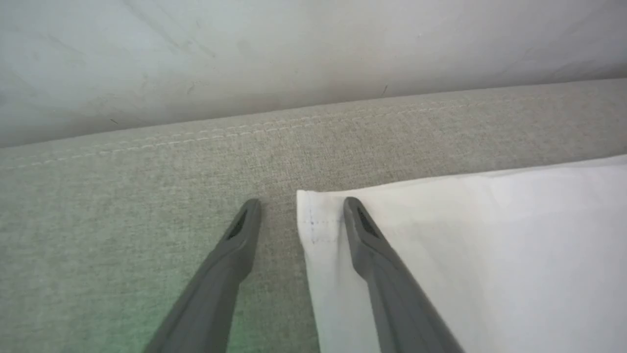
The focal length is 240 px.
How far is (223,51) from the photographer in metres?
0.17

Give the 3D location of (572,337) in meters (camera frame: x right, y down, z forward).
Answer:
(0.102, 0.066, 0.086)

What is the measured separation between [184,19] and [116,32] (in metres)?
0.04

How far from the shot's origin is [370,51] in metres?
0.19

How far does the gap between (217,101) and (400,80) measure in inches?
6.99

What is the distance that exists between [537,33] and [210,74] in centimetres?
27.7

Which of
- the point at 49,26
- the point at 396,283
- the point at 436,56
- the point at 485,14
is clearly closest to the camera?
the point at 396,283

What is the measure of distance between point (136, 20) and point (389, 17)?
16.0 cm

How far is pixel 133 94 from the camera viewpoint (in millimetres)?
195

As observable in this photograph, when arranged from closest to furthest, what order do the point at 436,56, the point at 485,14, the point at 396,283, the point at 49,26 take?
the point at 396,283
the point at 49,26
the point at 485,14
the point at 436,56

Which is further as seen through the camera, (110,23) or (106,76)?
(106,76)

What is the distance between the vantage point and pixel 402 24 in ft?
0.56

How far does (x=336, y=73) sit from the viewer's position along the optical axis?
0.21m

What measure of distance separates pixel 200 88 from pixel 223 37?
0.06m

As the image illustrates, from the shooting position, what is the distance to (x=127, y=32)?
5.71 inches

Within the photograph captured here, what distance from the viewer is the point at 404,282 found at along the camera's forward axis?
63mm

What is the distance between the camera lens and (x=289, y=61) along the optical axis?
0.19 meters

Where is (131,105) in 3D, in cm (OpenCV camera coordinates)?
(-15.7, -5.6, 20.6)

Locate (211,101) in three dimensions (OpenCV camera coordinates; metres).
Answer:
(-0.092, -0.063, 0.220)

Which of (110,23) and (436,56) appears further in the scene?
(436,56)

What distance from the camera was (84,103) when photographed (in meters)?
0.19

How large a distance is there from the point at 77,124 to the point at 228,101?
0.465 feet

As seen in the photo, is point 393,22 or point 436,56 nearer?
point 393,22
